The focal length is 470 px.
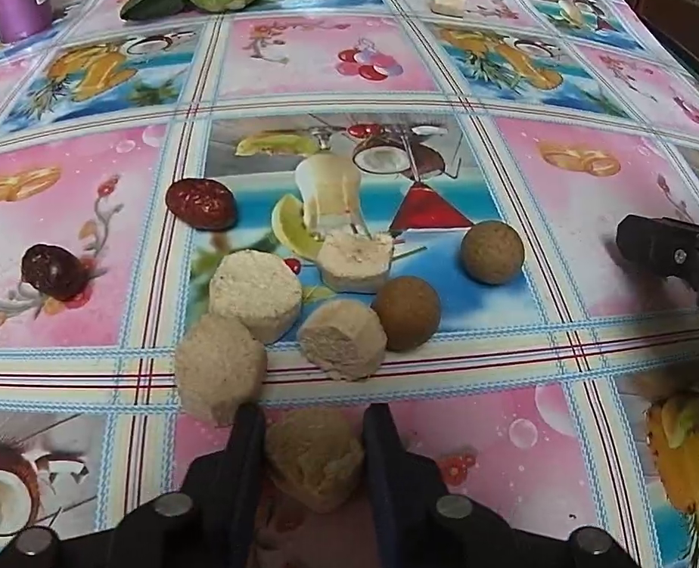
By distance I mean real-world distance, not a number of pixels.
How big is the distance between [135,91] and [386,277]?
195 mm

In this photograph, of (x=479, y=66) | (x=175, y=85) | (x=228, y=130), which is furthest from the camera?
(x=479, y=66)

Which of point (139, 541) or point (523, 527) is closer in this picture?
point (139, 541)

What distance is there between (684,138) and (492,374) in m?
0.272

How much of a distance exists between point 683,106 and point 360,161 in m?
0.319

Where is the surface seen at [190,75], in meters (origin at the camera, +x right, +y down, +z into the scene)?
(-0.093, -0.126, 0.247)

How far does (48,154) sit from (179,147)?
7.6 cm

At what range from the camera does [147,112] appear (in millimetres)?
221

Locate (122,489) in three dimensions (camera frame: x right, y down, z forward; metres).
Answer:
(-0.062, 0.057, 0.109)

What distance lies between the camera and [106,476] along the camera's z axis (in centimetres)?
11.1

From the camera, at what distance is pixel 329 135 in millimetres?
211

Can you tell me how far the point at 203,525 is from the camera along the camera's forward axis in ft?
0.240

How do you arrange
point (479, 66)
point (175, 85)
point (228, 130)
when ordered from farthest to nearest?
point (479, 66)
point (175, 85)
point (228, 130)

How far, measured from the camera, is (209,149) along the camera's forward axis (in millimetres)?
200

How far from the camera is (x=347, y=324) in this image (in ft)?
0.407

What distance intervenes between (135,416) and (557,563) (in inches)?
4.61

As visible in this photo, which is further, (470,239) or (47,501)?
(470,239)

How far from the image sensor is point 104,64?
26.2 centimetres

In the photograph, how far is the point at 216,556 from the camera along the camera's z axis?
6.7cm

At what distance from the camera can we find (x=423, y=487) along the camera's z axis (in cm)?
8.7

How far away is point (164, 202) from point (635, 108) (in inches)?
12.52

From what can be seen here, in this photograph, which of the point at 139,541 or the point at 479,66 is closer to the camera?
the point at 139,541

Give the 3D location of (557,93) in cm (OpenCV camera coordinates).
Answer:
(13.9, -12.6, 26.8)
